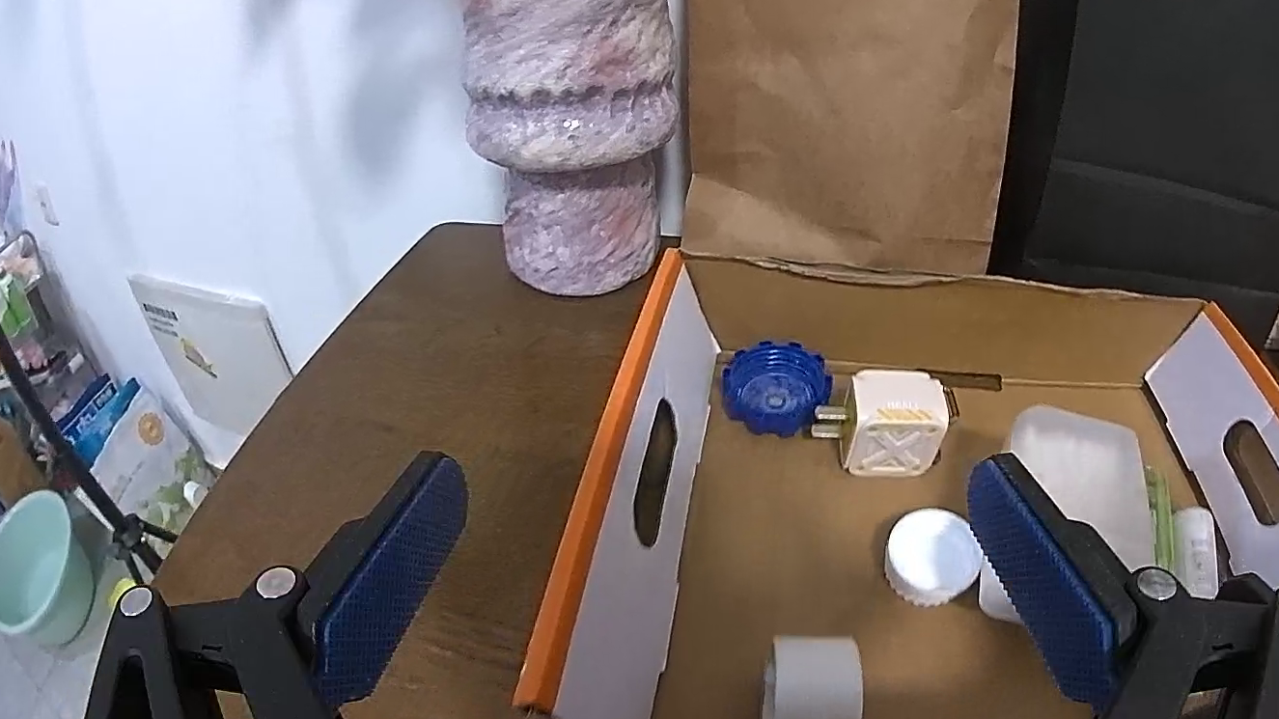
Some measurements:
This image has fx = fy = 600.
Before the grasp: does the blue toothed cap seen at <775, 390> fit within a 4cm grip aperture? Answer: No
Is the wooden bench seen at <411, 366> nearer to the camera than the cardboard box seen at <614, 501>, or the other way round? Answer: cardboard box
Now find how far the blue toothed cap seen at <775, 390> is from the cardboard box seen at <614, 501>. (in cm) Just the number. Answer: 11.9
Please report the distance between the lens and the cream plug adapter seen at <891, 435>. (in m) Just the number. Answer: 0.243
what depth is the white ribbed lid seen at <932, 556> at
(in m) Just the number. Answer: 0.204
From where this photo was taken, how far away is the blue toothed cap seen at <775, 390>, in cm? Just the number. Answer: 27.8
